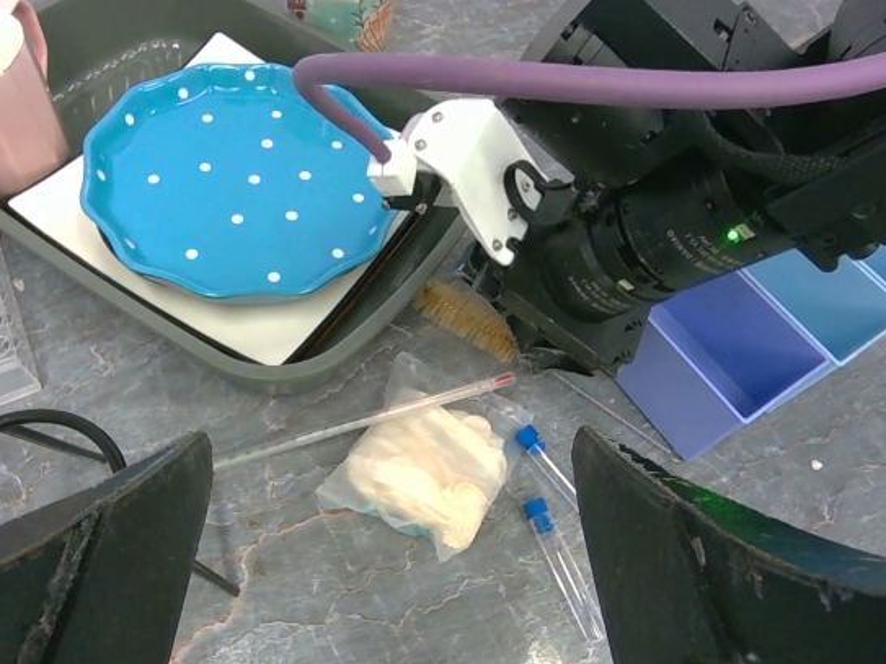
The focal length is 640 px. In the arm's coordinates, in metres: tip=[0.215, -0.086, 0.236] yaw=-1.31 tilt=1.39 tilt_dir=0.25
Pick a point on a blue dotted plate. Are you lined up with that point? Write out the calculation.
Blue dotted plate: at (224, 193)
Going straight down, the gripper lands at: (365, 605)
Gap right in the image: about -0.096 m
Gap up in the image: about 0.237 m
Image right, in the arm's axes = (cos(yaw), sin(yaw)) = (cos(-1.31), sin(-1.31)) = (0.258, -0.966)
Image up, in the arm's axes = (-sin(yaw), cos(yaw)) = (0.966, 0.258)
Move = gap right * image right + gap up * image up = -0.096 * (0.258, -0.966) + 0.237 * (0.966, 0.258) = (0.204, 0.154) m
Goal = tip + move = (0.215, -0.086) + (0.204, 0.154) = (0.419, 0.068) m
Distance to move = sqrt(0.204^2 + 0.154^2) = 0.256 m
Lined up (within 0.02 m)? 0.256 >= 0.02, so no
